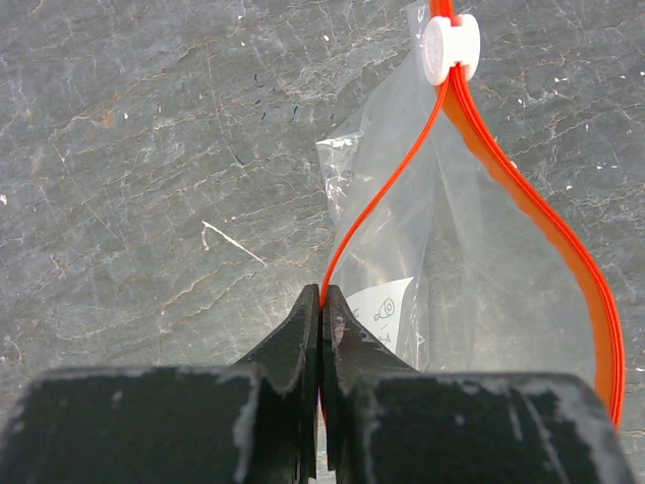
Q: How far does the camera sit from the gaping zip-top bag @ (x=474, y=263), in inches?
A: Roughly 12.1 inches.
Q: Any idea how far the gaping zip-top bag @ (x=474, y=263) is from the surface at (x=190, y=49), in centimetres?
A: Roughly 30.3 centimetres.
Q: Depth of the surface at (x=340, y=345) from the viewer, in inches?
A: Roughly 3.6 inches.
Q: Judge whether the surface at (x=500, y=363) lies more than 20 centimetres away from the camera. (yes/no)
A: Yes.
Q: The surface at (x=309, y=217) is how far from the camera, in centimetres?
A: Roughly 32.8 centimetres.
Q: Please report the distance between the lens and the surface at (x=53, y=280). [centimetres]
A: Roughly 36.2 centimetres.
